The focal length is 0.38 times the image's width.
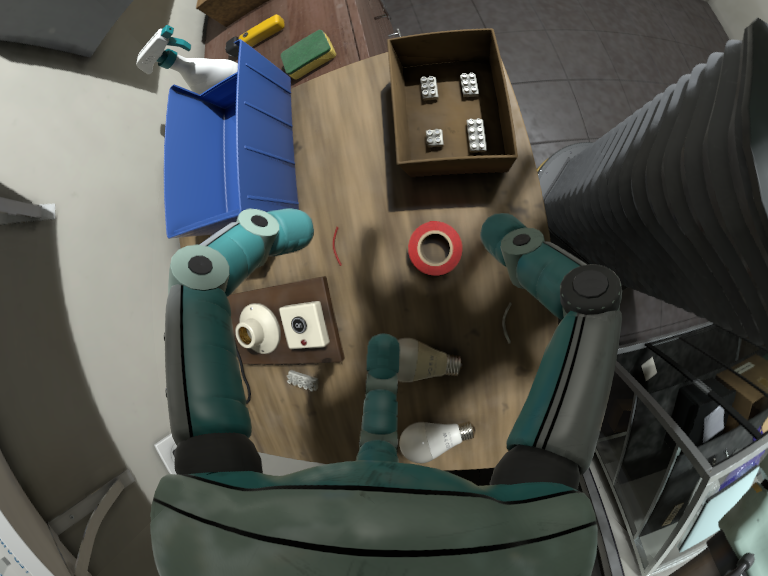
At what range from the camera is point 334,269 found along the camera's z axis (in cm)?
39.1

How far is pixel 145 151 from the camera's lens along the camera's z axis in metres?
0.39

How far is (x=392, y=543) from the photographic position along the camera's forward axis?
0.02 m

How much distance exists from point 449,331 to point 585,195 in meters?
0.44

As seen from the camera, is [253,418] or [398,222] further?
[253,418]

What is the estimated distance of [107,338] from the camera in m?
0.31

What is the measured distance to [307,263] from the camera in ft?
1.31

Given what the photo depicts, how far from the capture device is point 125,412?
311 millimetres

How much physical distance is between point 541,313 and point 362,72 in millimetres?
396

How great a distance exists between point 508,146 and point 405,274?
0.20 metres

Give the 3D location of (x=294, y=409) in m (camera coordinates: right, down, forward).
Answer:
(-0.153, 0.207, 0.459)

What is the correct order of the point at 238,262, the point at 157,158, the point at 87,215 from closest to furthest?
1. the point at 238,262
2. the point at 87,215
3. the point at 157,158

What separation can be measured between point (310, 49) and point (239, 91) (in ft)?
0.85

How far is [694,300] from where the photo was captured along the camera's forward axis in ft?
1.04

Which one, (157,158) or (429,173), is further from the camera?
(157,158)

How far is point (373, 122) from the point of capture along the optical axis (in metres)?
0.34

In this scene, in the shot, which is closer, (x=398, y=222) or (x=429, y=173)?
(x=429, y=173)

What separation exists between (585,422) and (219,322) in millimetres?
82

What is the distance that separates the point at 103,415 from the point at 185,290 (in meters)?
0.47

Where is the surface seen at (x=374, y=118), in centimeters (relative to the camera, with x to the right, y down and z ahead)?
(-1.2, -21.9, 33.9)

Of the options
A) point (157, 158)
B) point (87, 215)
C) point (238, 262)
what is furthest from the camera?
point (157, 158)

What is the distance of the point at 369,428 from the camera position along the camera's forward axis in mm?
131

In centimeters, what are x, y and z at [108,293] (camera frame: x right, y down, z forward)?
(-43.5, 0.9, 32.2)
